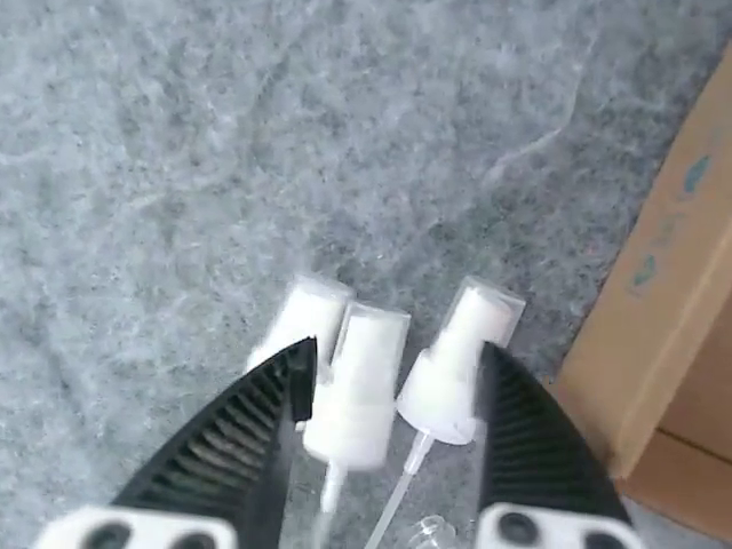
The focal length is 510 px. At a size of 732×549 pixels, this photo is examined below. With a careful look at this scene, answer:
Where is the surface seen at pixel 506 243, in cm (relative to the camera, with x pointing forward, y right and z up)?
(16.5, 4.2, 1.0)

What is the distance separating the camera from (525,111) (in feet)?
0.524

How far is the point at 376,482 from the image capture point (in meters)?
0.180

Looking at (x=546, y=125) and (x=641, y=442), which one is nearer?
(x=641, y=442)

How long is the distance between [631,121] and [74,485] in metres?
0.239

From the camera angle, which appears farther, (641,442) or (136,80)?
(136,80)

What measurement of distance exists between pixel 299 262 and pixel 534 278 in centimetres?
7.9

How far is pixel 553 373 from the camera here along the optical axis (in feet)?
0.549

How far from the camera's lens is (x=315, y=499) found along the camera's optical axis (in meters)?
0.186

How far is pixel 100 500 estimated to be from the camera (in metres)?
0.202

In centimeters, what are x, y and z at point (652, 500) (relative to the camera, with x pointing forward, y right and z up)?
(13.9, 7.4, -6.0)

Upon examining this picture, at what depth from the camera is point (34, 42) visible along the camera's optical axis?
0.186m

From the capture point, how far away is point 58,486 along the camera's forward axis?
205 millimetres

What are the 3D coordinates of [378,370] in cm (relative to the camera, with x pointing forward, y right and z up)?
(16.2, 0.1, -3.0)

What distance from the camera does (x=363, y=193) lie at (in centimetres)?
17.1

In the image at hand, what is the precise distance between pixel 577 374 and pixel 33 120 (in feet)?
0.677

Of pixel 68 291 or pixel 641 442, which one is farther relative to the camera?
pixel 68 291

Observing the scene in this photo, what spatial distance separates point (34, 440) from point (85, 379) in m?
0.037

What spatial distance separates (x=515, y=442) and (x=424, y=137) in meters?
0.103

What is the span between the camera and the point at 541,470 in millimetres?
87

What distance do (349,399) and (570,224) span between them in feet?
0.288
